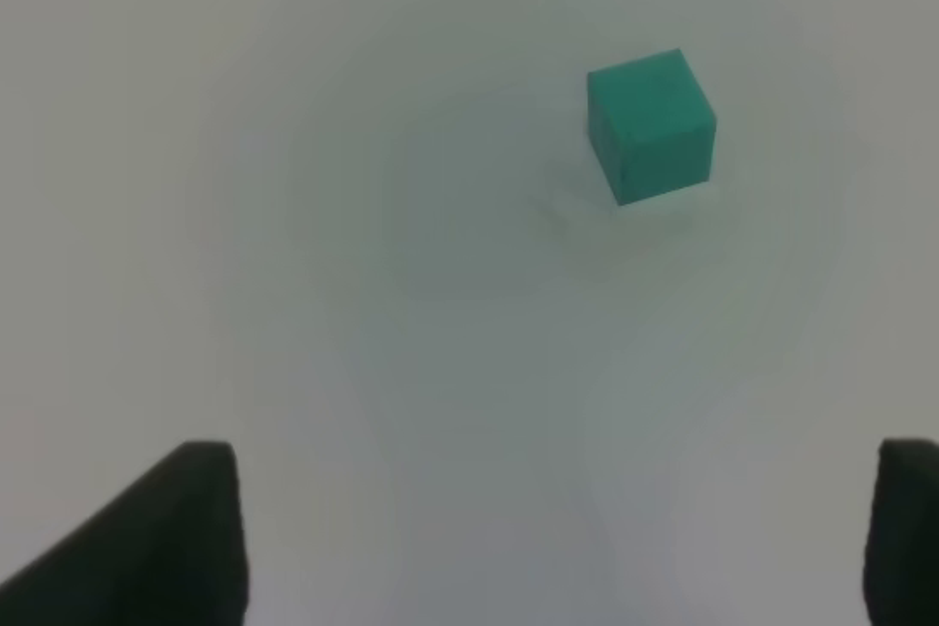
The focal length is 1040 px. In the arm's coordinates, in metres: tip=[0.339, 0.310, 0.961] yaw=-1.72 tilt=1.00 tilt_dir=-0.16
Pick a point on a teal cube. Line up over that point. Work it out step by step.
Teal cube: pixel (651, 124)
Where the gripper would land: below the image
Offset right in the image ≈ 0.046 m
Offset up in the image ≈ 0.205 m
Image right, in the arm's axes = (cos(yaw), sin(yaw)) = (cos(-1.72), sin(-1.72)) = (-0.149, -0.989)
Image up, in the arm's axes = (-sin(yaw), cos(yaw)) = (0.989, -0.149)
Move = offset right × image right + offset up × image up = 0.046 × (-0.149, -0.989) + 0.205 × (0.989, -0.149) = (0.196, -0.076) m
New position = tip + move = (0.339, 0.310) + (0.196, -0.076) = (0.535, 0.234) m
Distance to move = √(0.196² + (-0.076)²) = 0.210 m
Lined up to begin with (within 0.02 m)? 0.210 ≥ 0.02, so no
